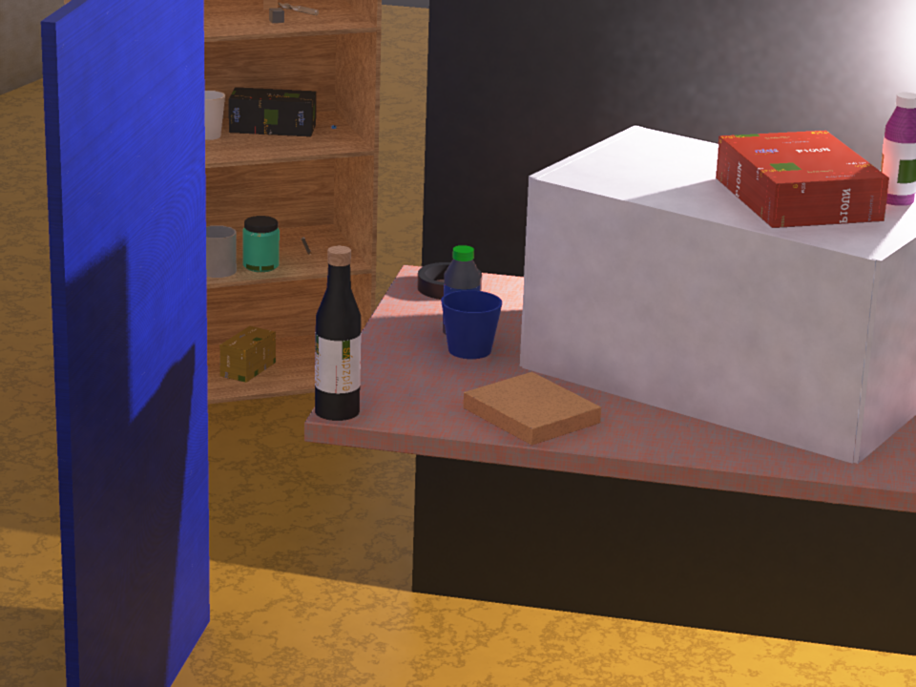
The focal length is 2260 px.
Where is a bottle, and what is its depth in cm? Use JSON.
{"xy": [901, 151], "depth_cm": 299.6}
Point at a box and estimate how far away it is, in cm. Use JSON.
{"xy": [531, 407], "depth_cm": 300.6}
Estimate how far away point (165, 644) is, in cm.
362.7
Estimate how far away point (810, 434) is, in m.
2.96
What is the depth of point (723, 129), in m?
3.57
